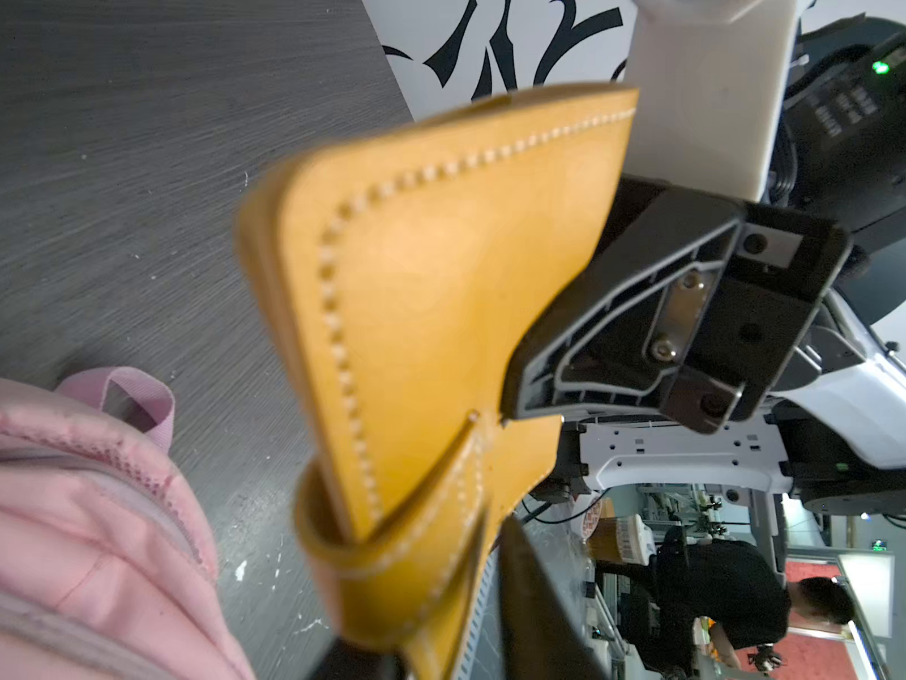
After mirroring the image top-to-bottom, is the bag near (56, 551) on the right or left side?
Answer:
Left
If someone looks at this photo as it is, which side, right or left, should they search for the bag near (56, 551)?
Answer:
Left
